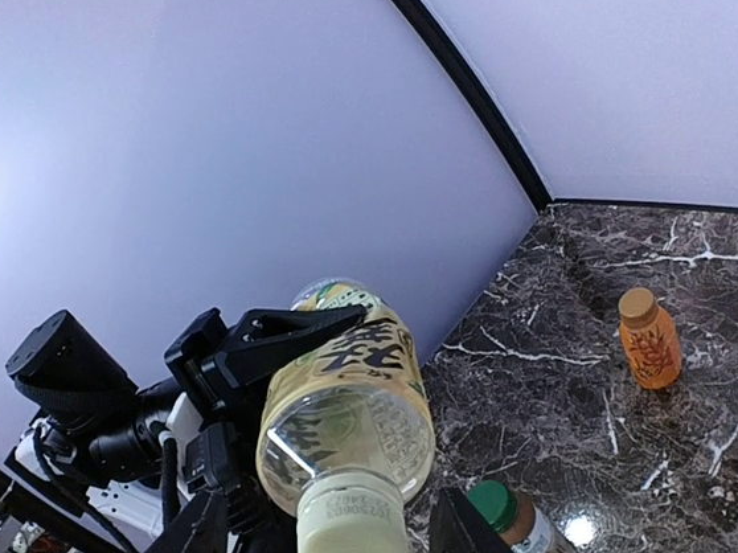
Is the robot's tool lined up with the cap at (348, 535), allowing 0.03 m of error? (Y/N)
Y
